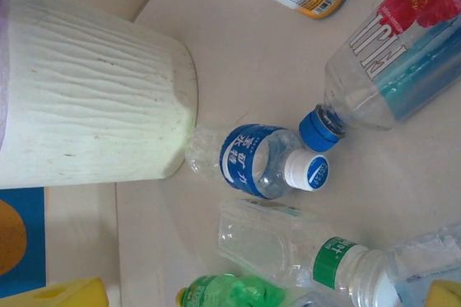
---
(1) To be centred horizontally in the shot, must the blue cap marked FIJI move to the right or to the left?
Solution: Left.
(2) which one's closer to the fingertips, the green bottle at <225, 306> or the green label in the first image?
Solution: The green label.
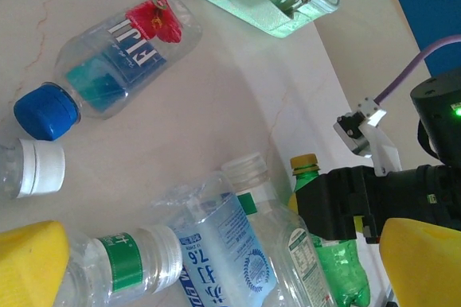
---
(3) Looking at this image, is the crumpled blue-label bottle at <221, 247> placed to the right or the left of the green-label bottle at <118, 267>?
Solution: Right.
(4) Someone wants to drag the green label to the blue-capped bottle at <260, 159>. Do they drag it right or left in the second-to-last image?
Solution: Left.
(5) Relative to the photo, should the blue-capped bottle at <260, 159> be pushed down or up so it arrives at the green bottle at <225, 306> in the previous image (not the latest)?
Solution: Down.
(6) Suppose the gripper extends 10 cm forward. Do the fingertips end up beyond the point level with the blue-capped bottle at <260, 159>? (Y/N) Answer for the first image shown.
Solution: N.
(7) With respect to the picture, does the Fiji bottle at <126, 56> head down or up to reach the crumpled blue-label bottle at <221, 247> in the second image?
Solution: Down.
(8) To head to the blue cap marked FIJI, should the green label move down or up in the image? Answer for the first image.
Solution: Up.
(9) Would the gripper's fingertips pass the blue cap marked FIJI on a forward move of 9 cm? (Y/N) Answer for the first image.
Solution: N.
